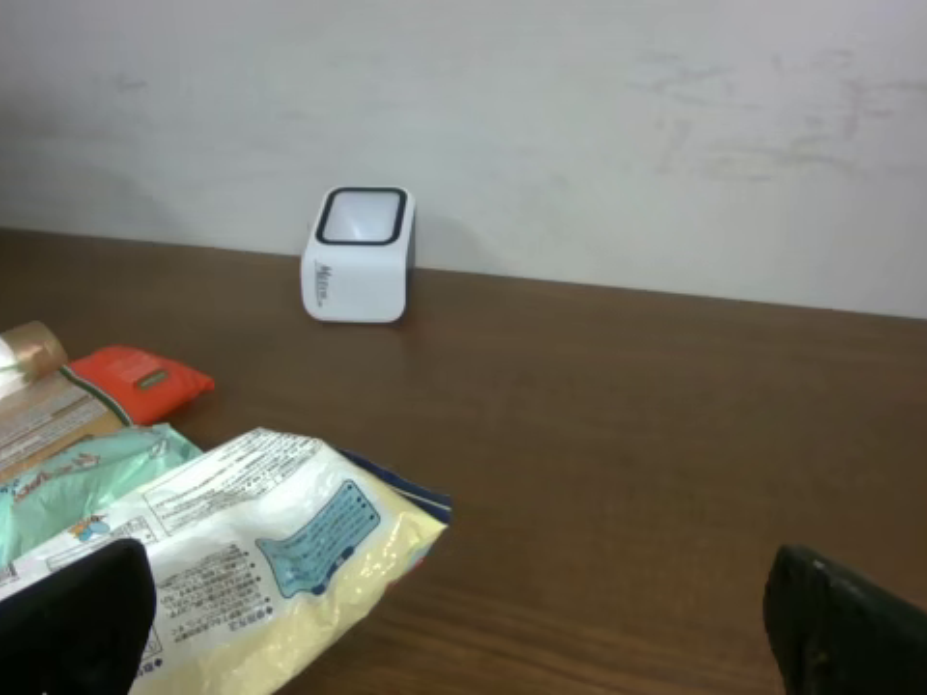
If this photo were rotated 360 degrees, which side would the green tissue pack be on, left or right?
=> left
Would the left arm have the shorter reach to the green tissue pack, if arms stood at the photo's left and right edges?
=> yes
